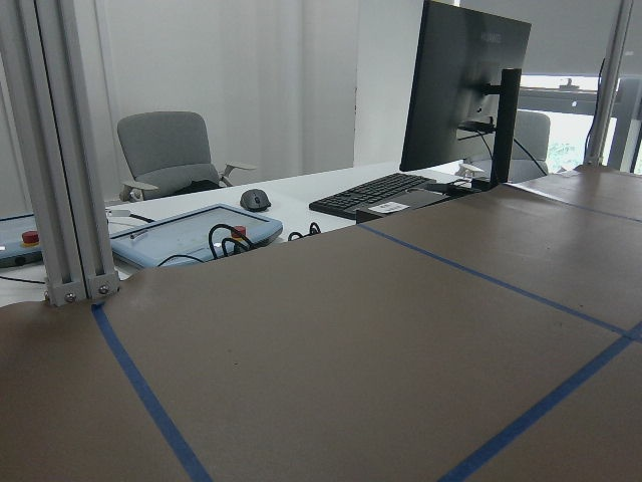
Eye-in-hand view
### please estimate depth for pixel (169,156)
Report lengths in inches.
82

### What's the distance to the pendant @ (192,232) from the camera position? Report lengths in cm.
91

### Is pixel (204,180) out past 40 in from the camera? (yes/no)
yes

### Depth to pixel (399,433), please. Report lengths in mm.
330

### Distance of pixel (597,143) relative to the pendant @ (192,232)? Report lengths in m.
0.99

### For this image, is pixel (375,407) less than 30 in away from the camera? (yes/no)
yes

